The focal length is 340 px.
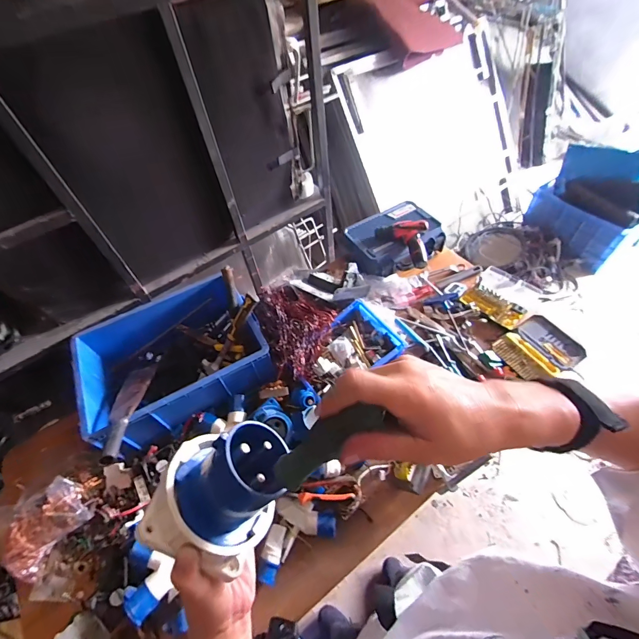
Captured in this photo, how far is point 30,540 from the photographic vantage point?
788mm

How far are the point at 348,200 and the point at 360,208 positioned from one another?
0.358 ft

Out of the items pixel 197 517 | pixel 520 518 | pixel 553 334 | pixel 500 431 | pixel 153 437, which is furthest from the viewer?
pixel 520 518

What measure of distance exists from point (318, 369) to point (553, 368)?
28.10 inches

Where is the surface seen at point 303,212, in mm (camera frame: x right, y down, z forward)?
(-57, -387, 1224)

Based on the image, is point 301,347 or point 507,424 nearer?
point 507,424

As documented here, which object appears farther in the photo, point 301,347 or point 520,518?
point 520,518

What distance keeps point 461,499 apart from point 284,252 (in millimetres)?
1380

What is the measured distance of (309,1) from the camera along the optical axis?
0.856 m

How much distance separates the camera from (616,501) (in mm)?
347

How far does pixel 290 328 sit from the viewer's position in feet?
3.074

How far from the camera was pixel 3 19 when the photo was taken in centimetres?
57.6

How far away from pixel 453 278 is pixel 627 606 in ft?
3.698

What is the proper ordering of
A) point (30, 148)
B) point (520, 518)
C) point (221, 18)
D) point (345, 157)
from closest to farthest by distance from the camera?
point (30, 148) → point (221, 18) → point (520, 518) → point (345, 157)

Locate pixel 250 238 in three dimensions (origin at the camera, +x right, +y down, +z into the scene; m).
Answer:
(-0.243, -0.283, 1.194)

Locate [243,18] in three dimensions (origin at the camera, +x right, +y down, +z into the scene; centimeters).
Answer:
(-18.1, -71.2, 80.2)

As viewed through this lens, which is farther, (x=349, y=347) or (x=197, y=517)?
(x=349, y=347)

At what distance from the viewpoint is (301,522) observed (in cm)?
79.8

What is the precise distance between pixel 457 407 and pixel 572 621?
0.823 feet

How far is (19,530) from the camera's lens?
2.590 feet

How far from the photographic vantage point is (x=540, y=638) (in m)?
0.289

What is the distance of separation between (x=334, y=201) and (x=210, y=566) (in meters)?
2.248

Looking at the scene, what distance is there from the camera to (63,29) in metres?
0.630
